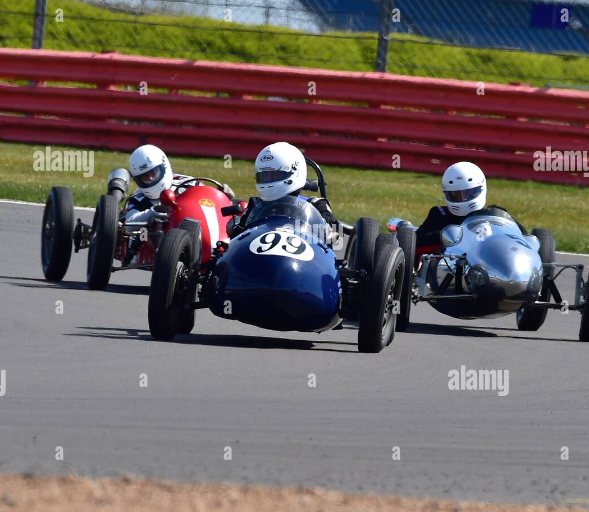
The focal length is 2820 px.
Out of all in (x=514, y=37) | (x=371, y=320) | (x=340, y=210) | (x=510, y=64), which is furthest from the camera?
(x=510, y=64)

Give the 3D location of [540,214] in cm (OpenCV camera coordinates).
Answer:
(261, -44, 2984)

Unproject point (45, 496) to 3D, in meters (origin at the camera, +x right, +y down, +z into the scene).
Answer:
(-0.84, 0.81, 9.54)

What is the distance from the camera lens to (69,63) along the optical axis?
3409 centimetres

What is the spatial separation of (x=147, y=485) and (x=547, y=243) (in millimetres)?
9903

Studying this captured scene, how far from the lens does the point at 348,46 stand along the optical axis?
1574 inches

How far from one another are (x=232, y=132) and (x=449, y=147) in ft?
8.61

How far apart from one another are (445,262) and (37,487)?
8956mm

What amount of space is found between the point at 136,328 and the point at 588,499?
682 cm

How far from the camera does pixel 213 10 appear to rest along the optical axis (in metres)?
32.8

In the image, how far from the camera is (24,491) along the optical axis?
9614mm

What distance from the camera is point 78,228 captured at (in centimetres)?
2079

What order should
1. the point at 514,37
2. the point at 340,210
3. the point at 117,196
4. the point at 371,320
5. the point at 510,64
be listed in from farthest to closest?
the point at 510,64 → the point at 514,37 → the point at 340,210 → the point at 117,196 → the point at 371,320

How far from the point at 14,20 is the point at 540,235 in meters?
29.5

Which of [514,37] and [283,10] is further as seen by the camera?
[514,37]

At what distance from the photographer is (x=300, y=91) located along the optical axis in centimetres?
3291

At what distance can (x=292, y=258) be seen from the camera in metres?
15.5

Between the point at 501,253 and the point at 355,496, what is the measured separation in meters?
7.88

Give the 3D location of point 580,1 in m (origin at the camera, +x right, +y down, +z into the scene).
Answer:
(5.17, -4.59, 50.98)

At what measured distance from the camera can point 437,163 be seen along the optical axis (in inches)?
1284

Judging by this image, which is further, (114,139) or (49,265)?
(114,139)

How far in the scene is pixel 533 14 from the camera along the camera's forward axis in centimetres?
4317
